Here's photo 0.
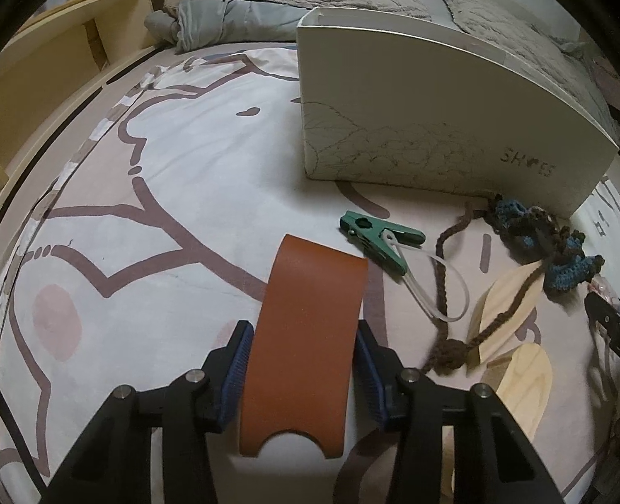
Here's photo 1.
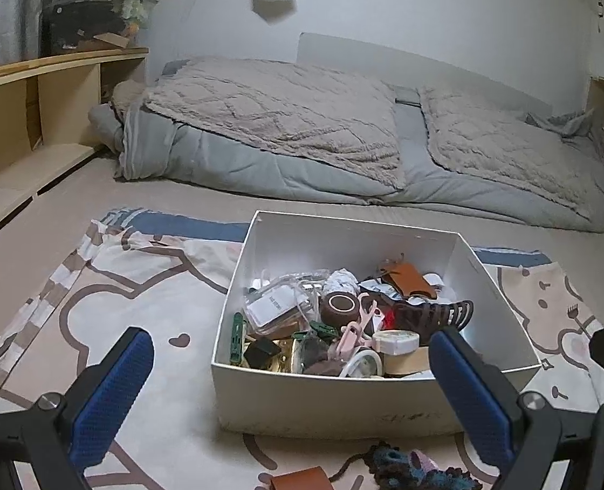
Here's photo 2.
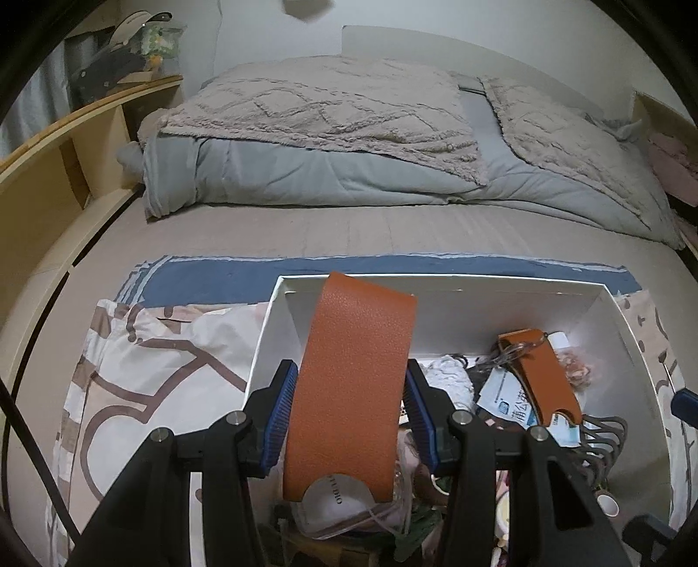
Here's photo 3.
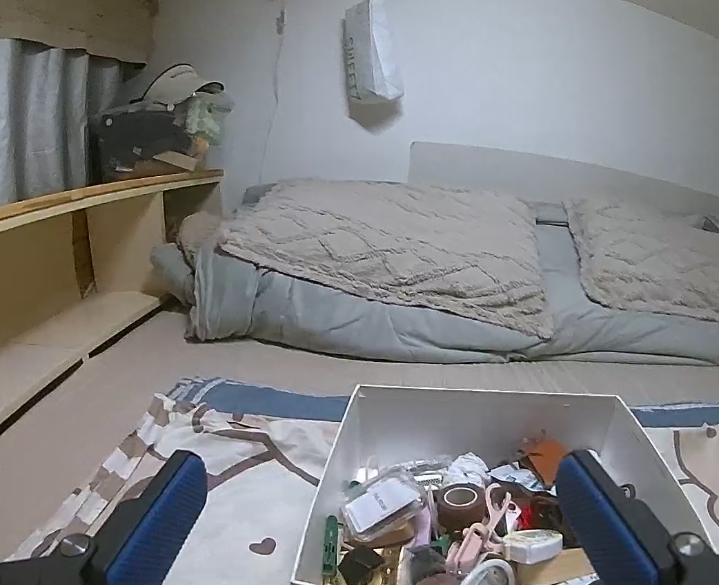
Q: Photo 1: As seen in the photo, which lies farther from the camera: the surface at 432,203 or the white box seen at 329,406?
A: the surface at 432,203
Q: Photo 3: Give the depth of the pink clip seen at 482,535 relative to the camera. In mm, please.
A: 291mm
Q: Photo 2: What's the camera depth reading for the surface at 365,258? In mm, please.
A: 330mm
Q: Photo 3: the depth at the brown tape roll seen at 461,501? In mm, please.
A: 325mm
